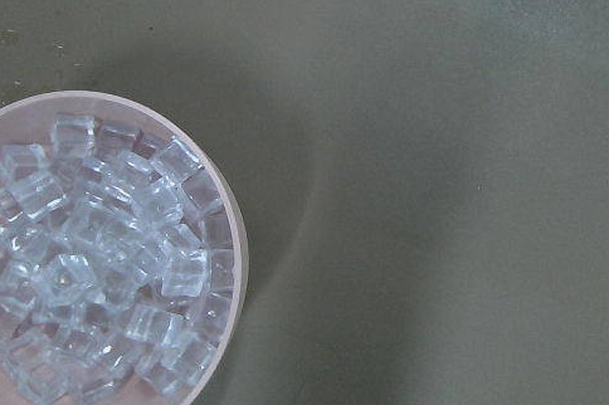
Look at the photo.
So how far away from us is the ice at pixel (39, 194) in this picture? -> approx. 357 millimeters
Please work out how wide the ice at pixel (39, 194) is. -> approx. 25 millimeters
